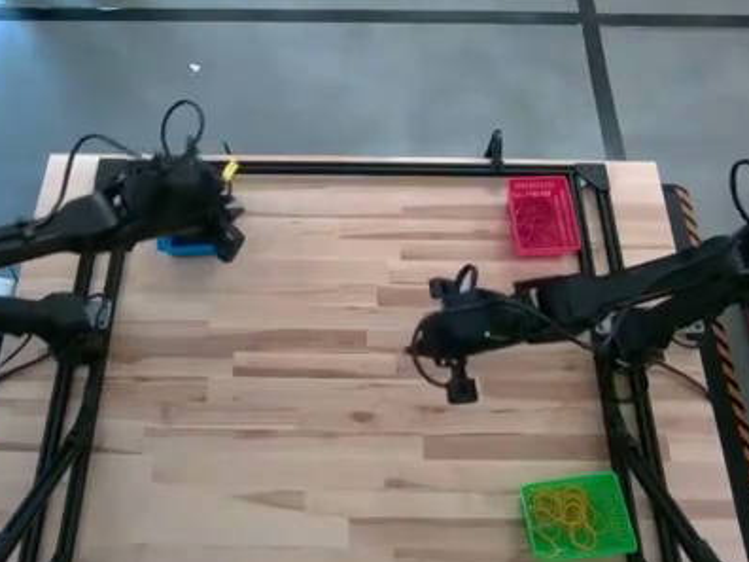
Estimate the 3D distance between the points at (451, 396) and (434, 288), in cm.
15.3
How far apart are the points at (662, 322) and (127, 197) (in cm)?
76.4
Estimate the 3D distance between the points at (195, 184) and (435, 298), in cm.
38.4
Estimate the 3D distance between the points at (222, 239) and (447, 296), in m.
0.341
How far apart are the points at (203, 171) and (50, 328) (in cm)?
32.6
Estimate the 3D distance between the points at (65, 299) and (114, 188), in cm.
21.9
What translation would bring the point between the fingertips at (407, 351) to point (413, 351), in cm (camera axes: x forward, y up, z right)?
-1.8, 0.3, 0.6
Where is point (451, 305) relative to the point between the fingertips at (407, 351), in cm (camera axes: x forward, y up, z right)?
-4.8, 7.3, 5.8
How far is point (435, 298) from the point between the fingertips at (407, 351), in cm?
10.9
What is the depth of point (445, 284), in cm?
87.1
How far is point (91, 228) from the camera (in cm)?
76.3
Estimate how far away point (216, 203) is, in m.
0.987
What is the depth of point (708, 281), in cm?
68.3
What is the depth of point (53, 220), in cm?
75.7
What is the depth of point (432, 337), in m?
0.797
